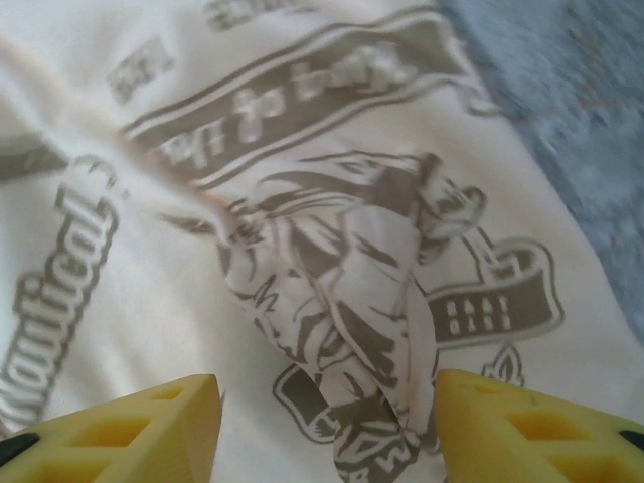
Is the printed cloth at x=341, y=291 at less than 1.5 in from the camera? No.
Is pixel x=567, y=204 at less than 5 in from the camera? Yes.
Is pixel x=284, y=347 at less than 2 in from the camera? No.
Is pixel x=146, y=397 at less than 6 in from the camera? Yes.
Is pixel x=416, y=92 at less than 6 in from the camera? Yes.
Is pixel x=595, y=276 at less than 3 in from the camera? No.
